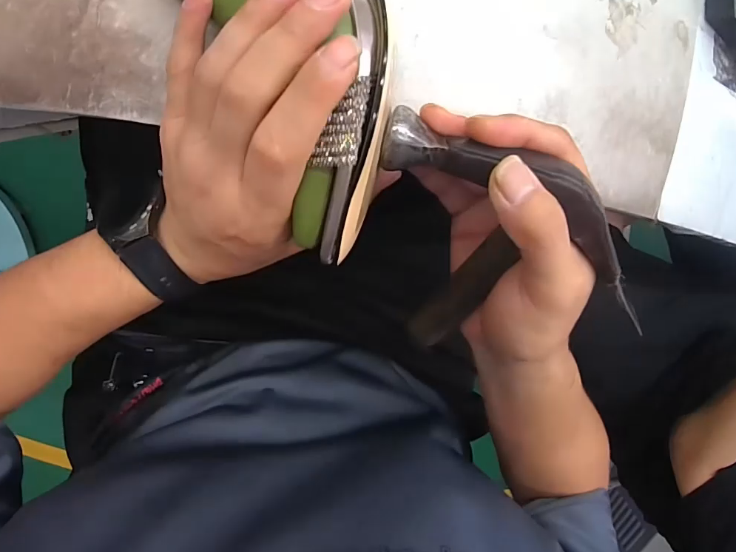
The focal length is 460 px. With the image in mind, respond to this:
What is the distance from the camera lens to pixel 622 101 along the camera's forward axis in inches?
10.13

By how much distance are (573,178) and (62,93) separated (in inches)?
10.22

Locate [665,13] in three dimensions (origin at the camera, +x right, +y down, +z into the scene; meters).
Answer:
(0.227, -0.175, 0.237)

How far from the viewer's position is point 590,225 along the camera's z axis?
0.183m

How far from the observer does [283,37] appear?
0.457ft

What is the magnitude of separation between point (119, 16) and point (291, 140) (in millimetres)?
140

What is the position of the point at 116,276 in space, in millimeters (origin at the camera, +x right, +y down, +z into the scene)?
(-134, 2, 219)

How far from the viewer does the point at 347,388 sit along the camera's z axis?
1.030 ft

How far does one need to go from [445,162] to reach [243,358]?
206 millimetres

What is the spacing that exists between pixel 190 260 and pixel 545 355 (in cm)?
19.0

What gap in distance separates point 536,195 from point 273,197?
0.104m

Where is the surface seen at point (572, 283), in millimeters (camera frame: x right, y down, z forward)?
(89, 5, 184)

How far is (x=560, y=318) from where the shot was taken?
193 mm

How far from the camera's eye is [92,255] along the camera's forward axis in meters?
0.218

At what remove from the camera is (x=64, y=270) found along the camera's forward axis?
0.695 ft

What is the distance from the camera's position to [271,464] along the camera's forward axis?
0.767 feet

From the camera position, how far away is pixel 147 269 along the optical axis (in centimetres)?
22.4
